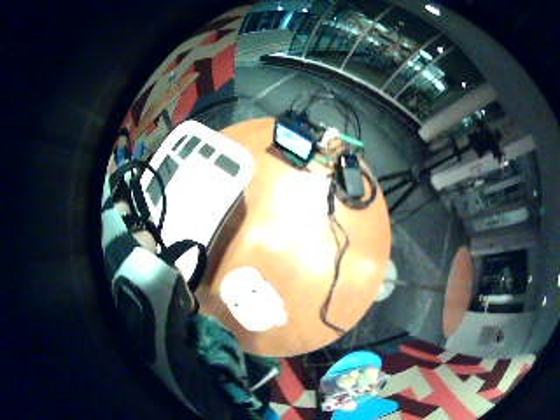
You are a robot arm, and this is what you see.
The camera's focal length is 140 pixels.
depth reading for the spot at pixel (x=305, y=216):
0.380 m
point-to-point distance the spot at pixel (x=354, y=238)–the spot at pixel (x=252, y=216):
0.283 m
the spot at pixel (x=258, y=268)-the spot at pixel (x=331, y=202) closer to camera:
the spot at pixel (x=258, y=268)
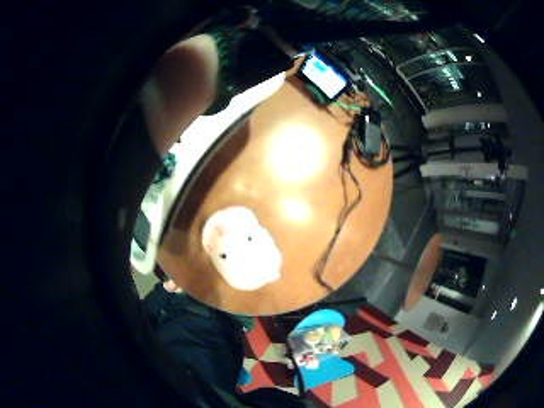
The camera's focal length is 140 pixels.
depth reading for the spot at pixel (x=301, y=119):
0.285 m
point-to-point distance the spot at pixel (x=310, y=121)–the spot at pixel (x=301, y=119):
0.022 m
